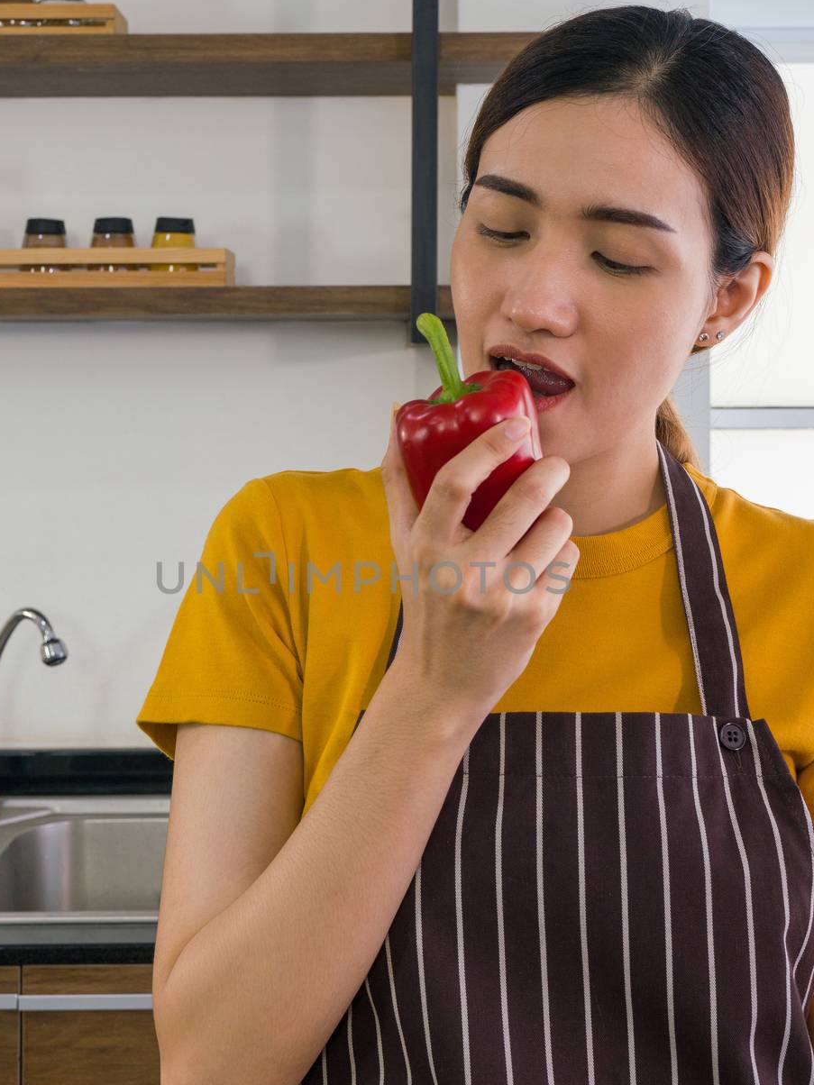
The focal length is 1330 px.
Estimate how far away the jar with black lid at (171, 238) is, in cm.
206.8
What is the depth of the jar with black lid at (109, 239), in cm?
208.8
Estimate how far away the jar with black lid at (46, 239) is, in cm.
208.2
